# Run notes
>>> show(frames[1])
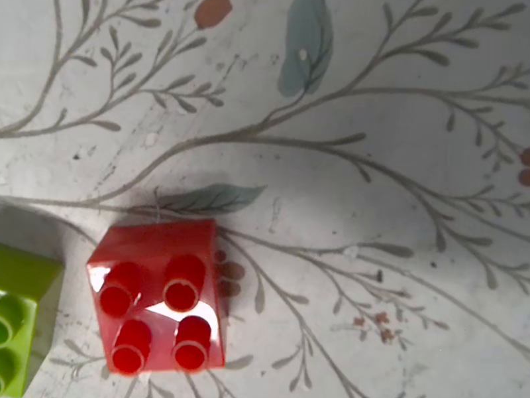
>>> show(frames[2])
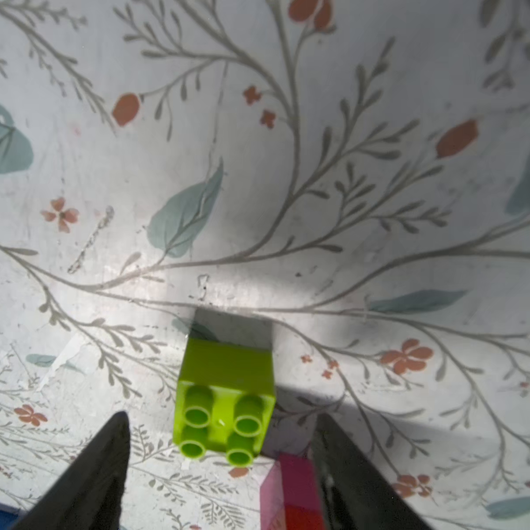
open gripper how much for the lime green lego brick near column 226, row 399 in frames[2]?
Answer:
Approximately 1.3in.
